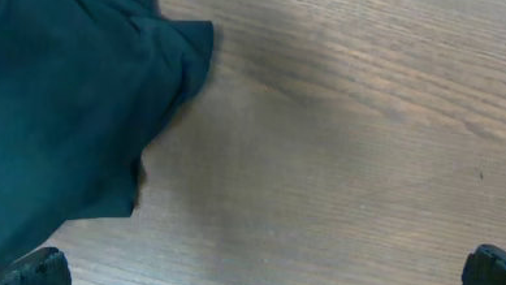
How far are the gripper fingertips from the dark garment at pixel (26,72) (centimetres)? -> 21.6 centimetres
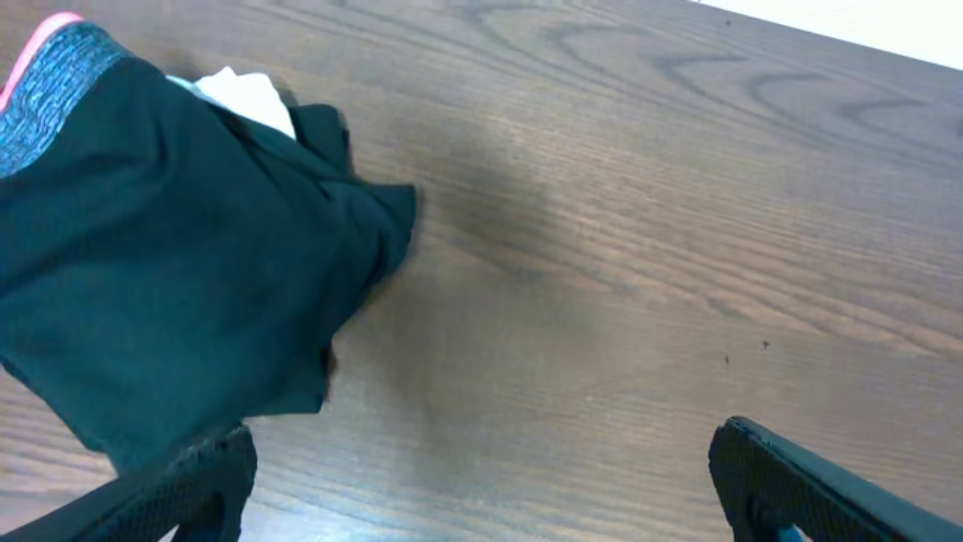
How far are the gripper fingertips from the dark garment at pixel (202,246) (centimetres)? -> 21.3 centimetres
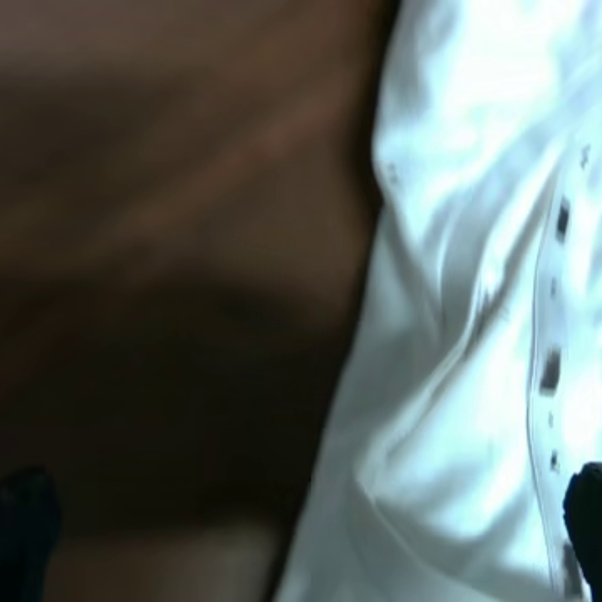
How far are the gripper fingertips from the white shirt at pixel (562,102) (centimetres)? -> 17.9 centimetres
